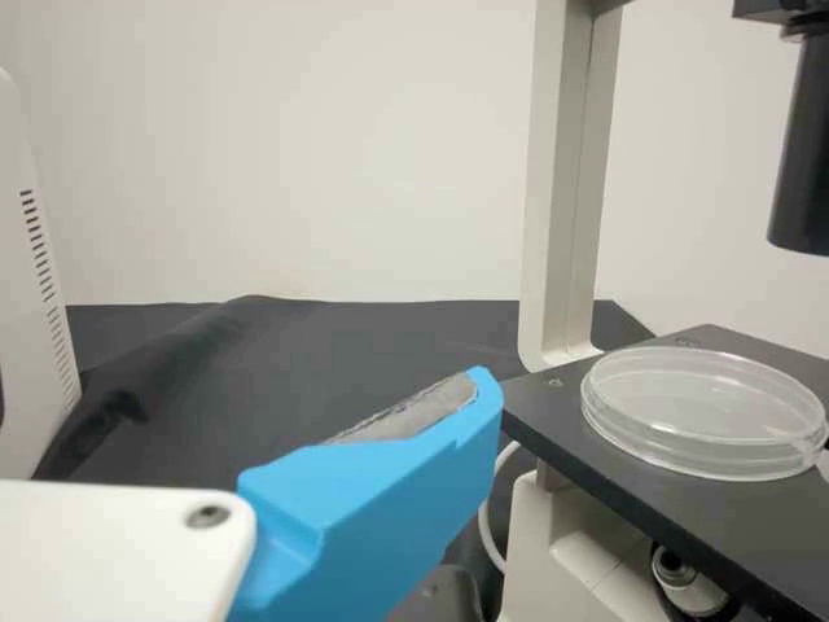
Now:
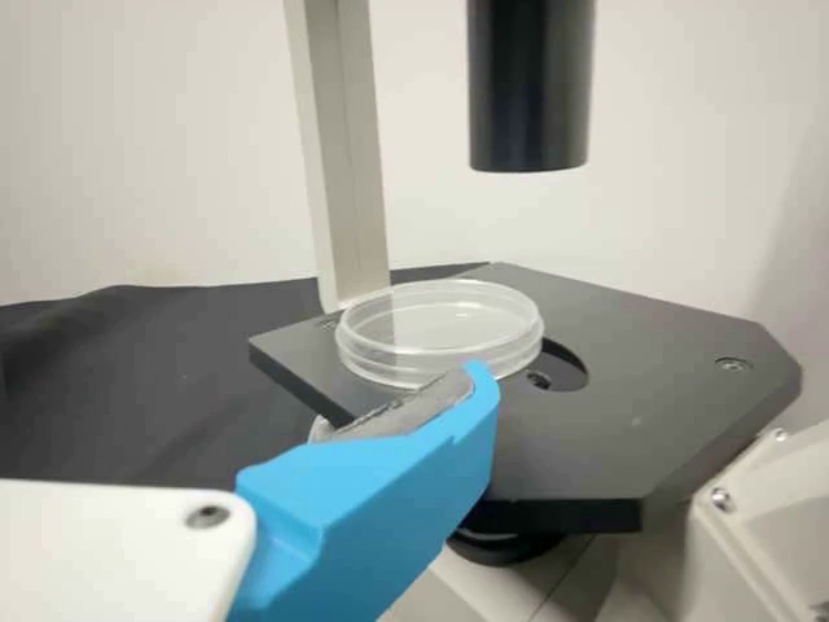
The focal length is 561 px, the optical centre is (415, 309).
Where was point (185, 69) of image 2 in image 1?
[337, 98]
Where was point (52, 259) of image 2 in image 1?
[196, 267]
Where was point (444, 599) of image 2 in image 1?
out of view
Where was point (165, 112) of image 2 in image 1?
[313, 137]
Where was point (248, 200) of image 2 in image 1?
[379, 224]
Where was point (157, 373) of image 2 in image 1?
[297, 388]
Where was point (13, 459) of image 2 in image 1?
[178, 460]
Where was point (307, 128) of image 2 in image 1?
[536, 181]
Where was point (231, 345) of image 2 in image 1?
[363, 366]
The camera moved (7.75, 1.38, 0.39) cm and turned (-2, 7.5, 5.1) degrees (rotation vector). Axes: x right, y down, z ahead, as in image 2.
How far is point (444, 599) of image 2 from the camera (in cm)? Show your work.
In image 1: out of view, so can't triangulate
Estimated depth ~ 24.3 cm
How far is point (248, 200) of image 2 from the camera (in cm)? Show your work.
In image 1: (379, 224)
Lens distortion: small
With the camera's turn undone = (379, 224) rotated by (2, -7.5, -5.1) degrees = (295, 209)
Parallax in x = 295 - 248 = 47 px
Pixels from centre = 295 - 415 = -120 px
Depth = (focal length * move right - pixels from centre * move ahead) / parallax = (561 * 7.75 - (-120) * 0.39) / 47 = (4347.75 - (-46.8)) / 47 = 4394.55 / 47 = 93.5 cm
